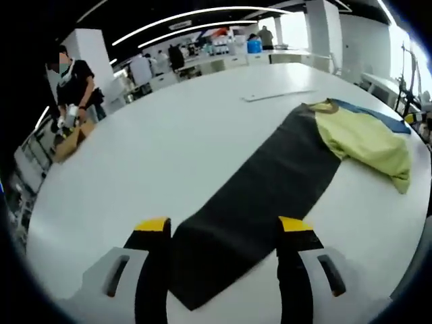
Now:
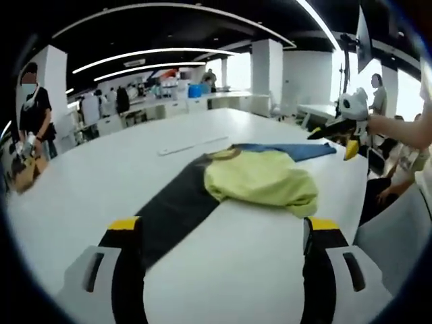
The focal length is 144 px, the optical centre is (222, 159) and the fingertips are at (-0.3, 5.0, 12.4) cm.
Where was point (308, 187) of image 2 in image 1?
[407, 162]
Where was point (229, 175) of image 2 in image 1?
[342, 132]
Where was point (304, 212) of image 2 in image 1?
[402, 188]
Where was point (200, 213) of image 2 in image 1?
[326, 173]
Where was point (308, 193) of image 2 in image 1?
[408, 168]
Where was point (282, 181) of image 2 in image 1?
[394, 150]
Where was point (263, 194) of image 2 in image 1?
[381, 159]
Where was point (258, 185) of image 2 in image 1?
[375, 149]
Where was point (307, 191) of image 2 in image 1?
[407, 166]
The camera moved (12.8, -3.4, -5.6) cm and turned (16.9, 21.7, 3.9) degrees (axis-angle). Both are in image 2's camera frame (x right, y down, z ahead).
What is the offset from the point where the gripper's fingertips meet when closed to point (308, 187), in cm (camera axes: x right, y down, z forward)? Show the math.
In image 1: (407, 162)
Lens distortion: too large to triangulate
Depth by eye ≈ 26.0 cm
Right of the camera ≈ 18.2 cm
Down from the camera ≈ 5.9 cm
From the fingertips = (right, down, depth) - fingertips = (18.2, 5.9, 26.0) - (-0.3, 5.0, 12.4) = (18.5, 0.9, 13.6) cm
Would the fingertips close on that exact spot? no
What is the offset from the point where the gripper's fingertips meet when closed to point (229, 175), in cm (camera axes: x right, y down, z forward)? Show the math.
In image 1: (342, 132)
Lens distortion: too large to triangulate
Depth by eye ≈ 36.5 cm
Right of the camera = (x - centre x) × depth / focal length = (229 - 222) × 36.5 / 144 = 1.8 cm
Down from the camera = (y - centre y) × depth / focal length = (175 - 159) × 36.5 / 144 = 4.1 cm
From the fingertips = (right, down, depth) - fingertips = (1.8, 4.1, 36.5) - (-0.3, 5.0, 12.4) = (2.1, -0.9, 24.1) cm
Would the fingertips close on that exact spot? no
